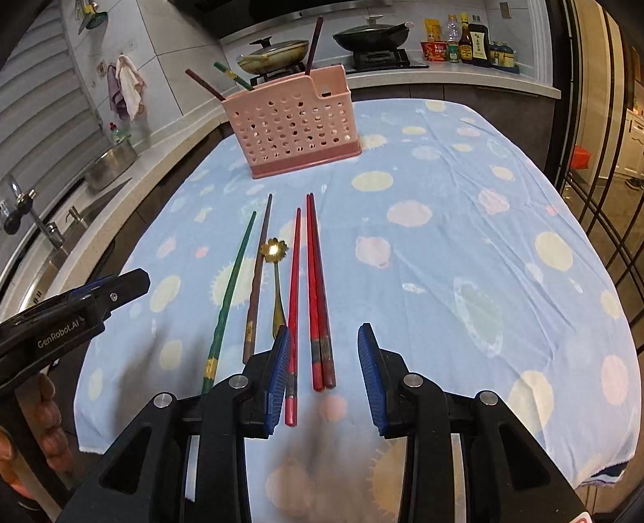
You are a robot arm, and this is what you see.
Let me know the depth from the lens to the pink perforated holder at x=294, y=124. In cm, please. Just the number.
33.9
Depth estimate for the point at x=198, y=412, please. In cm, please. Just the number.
6.5
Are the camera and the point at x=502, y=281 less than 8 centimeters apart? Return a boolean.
False
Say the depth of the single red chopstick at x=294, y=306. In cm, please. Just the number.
21.3
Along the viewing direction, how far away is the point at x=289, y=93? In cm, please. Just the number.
29.4
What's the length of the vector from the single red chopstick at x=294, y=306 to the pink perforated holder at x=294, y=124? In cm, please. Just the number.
27.1
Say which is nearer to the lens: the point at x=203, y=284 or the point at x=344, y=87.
point at x=203, y=284
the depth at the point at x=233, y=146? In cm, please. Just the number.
56.0
